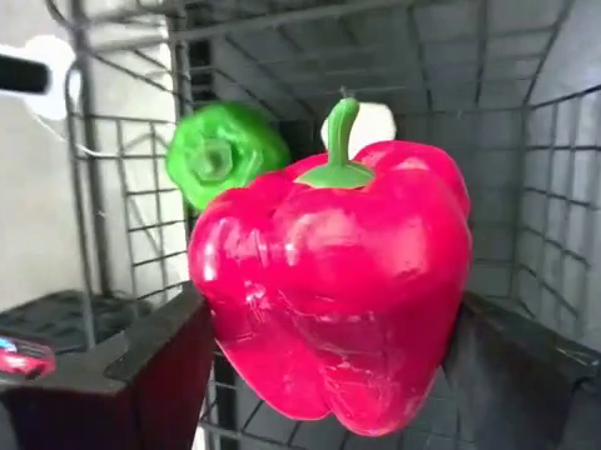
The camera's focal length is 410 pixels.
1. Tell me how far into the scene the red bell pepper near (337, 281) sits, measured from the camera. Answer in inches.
3.1 in
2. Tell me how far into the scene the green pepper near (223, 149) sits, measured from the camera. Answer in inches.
10.0 in
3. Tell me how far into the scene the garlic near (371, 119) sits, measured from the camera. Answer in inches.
9.9 in
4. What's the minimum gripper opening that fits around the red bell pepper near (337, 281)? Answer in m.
0.062 m
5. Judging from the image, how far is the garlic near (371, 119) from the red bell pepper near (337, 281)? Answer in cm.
19.4 cm
